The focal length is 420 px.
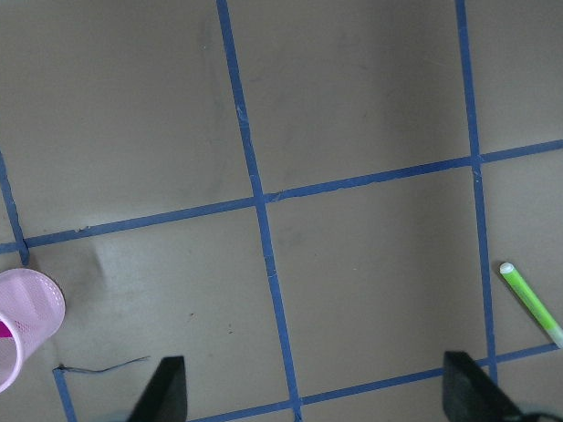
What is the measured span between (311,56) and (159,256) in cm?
25.9

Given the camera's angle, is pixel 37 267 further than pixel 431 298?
No

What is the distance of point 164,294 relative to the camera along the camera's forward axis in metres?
0.452

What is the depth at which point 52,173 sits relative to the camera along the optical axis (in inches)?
16.60

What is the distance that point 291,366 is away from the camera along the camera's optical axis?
1.572ft

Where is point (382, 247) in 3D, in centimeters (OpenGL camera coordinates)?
(11.2, -4.0, -46.4)

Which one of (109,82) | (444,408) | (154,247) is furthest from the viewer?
(154,247)

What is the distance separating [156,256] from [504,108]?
1.320 ft

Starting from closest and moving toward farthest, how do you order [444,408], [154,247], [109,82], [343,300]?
[444,408]
[109,82]
[154,247]
[343,300]

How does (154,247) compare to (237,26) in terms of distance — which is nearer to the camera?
(237,26)

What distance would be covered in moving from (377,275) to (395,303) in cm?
4.0

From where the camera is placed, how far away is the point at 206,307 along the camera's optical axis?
1.505 ft

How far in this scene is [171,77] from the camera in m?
0.416

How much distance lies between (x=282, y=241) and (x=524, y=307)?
0.974ft

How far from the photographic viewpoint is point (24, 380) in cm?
45.5

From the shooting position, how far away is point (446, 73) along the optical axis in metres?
0.438

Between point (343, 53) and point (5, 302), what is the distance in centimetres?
38.9

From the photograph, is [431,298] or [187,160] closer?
[187,160]

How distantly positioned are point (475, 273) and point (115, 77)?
43.9 centimetres

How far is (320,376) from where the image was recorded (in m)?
0.484

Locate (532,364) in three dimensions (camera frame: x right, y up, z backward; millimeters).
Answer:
(303, -185, -506)

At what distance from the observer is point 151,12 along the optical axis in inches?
15.91

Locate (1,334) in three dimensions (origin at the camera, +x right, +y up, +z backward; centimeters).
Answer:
(-25.4, -11.3, -38.3)
